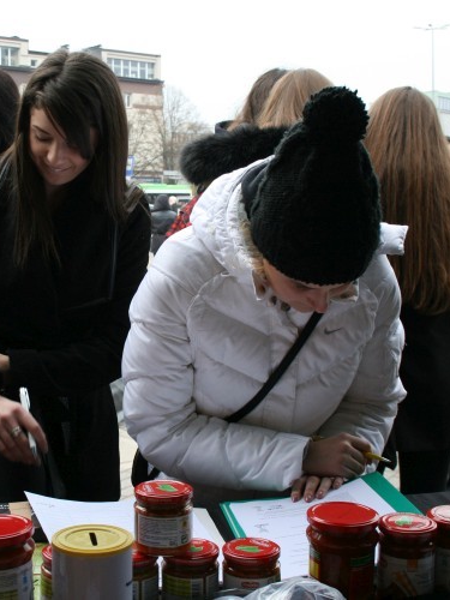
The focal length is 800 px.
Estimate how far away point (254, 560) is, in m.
1.12
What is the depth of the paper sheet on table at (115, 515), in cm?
144.3
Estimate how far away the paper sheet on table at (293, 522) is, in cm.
153.3
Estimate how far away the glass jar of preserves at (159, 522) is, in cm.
117.0
